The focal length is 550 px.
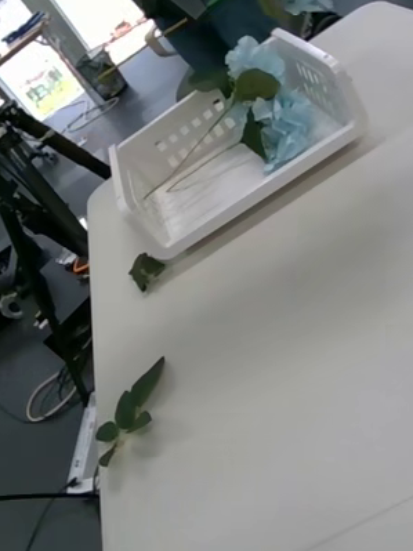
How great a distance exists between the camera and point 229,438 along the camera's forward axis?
0.564 meters

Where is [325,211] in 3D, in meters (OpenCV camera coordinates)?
(0.154, -0.084, 0.714)

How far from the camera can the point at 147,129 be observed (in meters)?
0.938

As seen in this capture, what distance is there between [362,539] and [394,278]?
0.854 ft

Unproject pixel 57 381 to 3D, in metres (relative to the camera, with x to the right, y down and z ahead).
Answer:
(-0.567, 0.402, 2.066)

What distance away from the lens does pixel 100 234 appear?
3.327 feet

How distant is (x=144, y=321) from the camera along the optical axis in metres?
0.767

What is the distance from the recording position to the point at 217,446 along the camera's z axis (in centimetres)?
56.6

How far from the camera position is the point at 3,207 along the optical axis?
1268 mm

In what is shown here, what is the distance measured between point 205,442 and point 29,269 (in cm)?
101.0

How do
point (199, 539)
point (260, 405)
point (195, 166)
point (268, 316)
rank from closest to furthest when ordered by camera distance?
1. point (199, 539)
2. point (260, 405)
3. point (268, 316)
4. point (195, 166)

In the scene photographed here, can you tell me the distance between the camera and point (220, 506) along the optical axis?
521mm

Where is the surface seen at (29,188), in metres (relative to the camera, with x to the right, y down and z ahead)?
(-0.392, -0.194, 1.177)

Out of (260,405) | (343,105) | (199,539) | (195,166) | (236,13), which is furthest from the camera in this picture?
(236,13)

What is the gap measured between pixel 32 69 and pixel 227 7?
128.78 inches

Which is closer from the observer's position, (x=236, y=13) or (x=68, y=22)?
(x=236, y=13)

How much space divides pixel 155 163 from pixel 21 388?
1504mm

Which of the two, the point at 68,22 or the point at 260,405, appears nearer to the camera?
the point at 260,405

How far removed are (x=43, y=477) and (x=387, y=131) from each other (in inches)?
61.03

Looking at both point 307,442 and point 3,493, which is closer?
point 307,442

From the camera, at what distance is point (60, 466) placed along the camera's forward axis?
177.4 centimetres

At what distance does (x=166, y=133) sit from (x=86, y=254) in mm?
392

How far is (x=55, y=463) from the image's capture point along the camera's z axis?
1790mm
